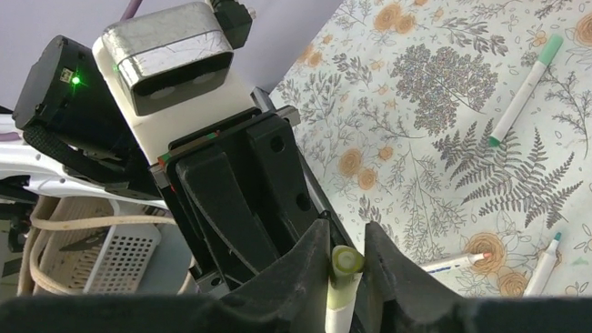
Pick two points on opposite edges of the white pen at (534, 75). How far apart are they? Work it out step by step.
Actual size ≈ 12.3 cm
Edges: (492, 144), (559, 36)
Apparent size = √((559 − 492)² + (144 − 36)²) = 127 px
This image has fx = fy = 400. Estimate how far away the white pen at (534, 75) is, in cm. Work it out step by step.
Distance from the camera = focal length × actual size ÷ apparent size = 400 × 12.3 ÷ 127 = 38.7 cm
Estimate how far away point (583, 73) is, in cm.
36.3
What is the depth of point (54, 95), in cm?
20.0
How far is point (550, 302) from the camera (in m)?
0.034
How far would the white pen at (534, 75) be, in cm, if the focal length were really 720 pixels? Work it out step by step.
Distance from the camera = focal length × actual size ÷ apparent size = 720 × 12.3 ÷ 127 = 69.7 cm
